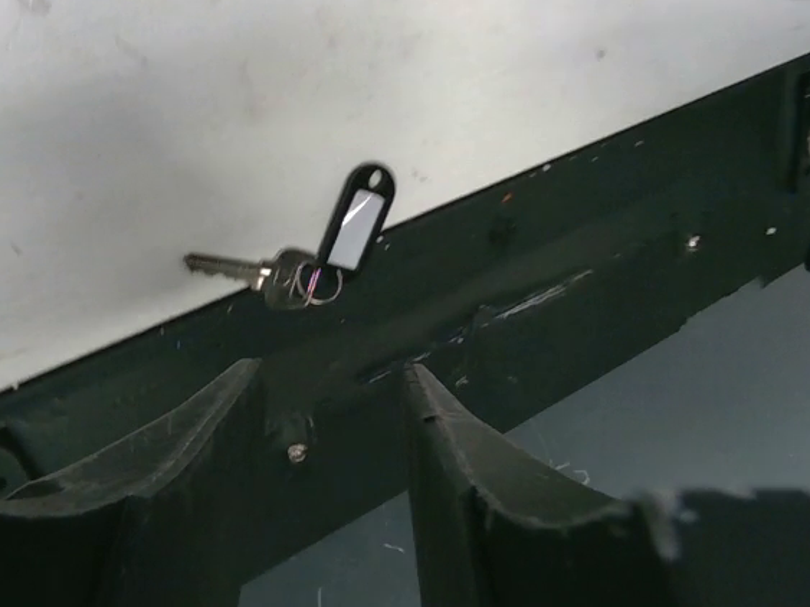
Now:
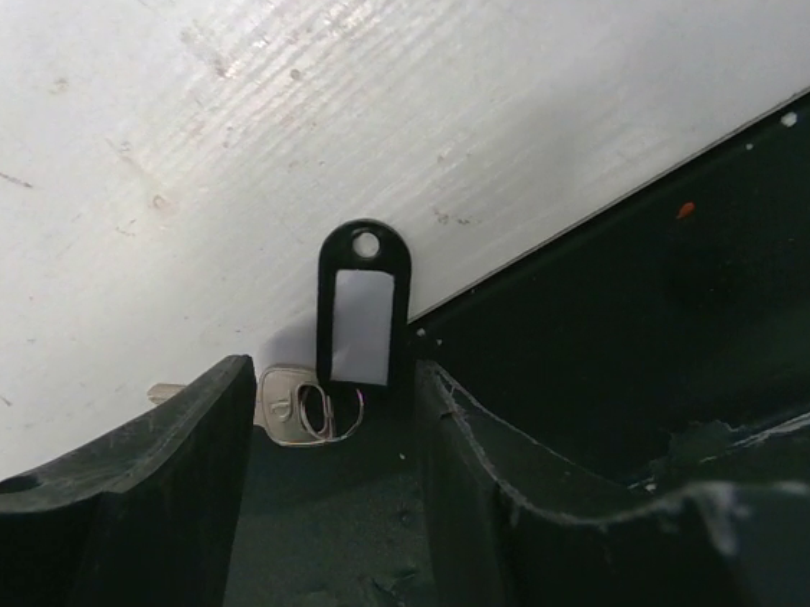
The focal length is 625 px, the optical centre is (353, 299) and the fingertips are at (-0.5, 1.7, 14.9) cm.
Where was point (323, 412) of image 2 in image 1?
[312, 283]
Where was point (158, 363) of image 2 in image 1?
[202, 231]
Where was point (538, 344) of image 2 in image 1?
[433, 255]
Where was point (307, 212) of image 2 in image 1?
[347, 147]
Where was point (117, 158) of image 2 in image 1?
[234, 70]
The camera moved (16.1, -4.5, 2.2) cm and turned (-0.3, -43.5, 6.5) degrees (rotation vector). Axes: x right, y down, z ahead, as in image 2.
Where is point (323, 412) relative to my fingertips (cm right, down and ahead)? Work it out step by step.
Match in image 1: (312, 283)
Lens distortion: small
Corrected for the turn = (312, 283) rotated by (0.3, 43.5, -6.5) degrees = (869, 247)
Parallax in x = 869 - 323 = 546 px
Pixels from centre = 869 - 353 = 516 px
Depth = (focal length * move right - pixels from centre * move ahead) / parallax = (625 * 16.1 - 516 * 2.2) / 546 = (10062.5 - 1135.2) / 546 = 8927.3 / 546 = 16.4 cm
Right of the camera = (x - centre x) * depth / focal length = (323 - 353) * 16.4 / 625 = -0.8 cm
Down from the camera = (y - centre y) * depth / focal length = (412 - 299) * 16.4 / 625 = 3.0 cm
From the fingertips = (right, down, depth) - fingertips = (-0.8, 3.0, 16.4) - (-0.5, 1.7, 14.9) = (-0.3, 1.3, 1.5) cm
Between the fingers? no
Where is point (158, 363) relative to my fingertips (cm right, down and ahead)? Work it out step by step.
Match in image 1: (202, 231)
Lens distortion: small
Corrected for the turn = (202, 231) rotated by (0.3, 43.5, -6.5) degrees = (703, 209)
Parallax in x = 703 - 158 = 545 px
Pixels from centre = 703 - 353 = 350 px
Depth = (focal length * move right - pixels from centre * move ahead) / parallax = (625 * 16.1 - 350 * 2.2) / 545 = (10062.5 - 770) / 545 = 9292.5 / 545 = 17.1 cm
Right of the camera = (x - centre x) * depth / focal length = (158 - 353) * 17.1 / 625 = -5.3 cm
Down from the camera = (y - centre y) * depth / focal length = (363 - 299) * 17.1 / 625 = 1.8 cm
From the fingertips = (right, down, depth) - fingertips = (-5.3, 1.8, 17.1) - (-0.5, 1.7, 14.9) = (-4.8, 0.1, 2.2) cm
Between the fingers? maybe
